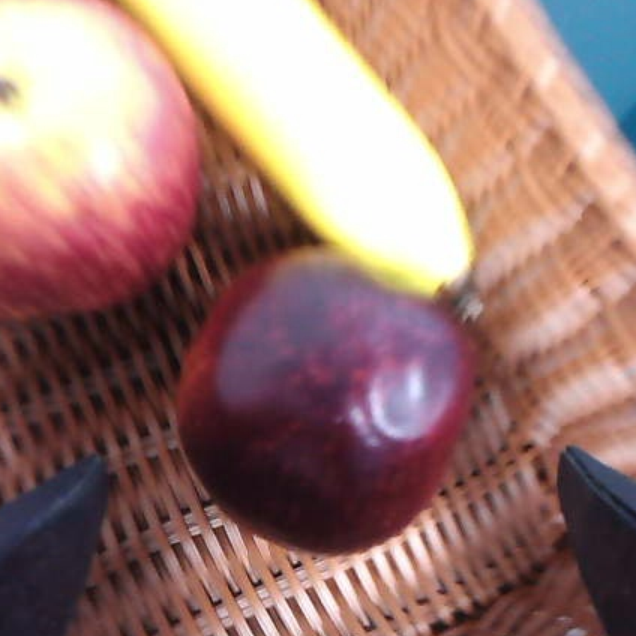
1. When the plum seen at (324, 398) is pulled away from the larger red-yellow fruit seen at (17, 140), which side of the plum seen at (324, 398) goes first, left or right?
right
2. If the image is turned a quarter turn clockwise, does the yellow banana seen at (293, 113) end up higher or lower than the larger red-yellow fruit seen at (17, 140)?
lower
3. If the wicker basket seen at (593, 248) were knocked straight sideways toward the closer of the photo's left and right edges, which edge would it head for, right or left?
right
4. If each object's y is its pixel distance from the top edge of the image, which is farther from zero, the plum seen at (324, 398) or the yellow banana seen at (293, 113)?
the plum
5. Assuming grippers parked at each side edge of the image and the closer one picks things up, will the right gripper pick up the wicker basket seen at (593, 248)?
yes
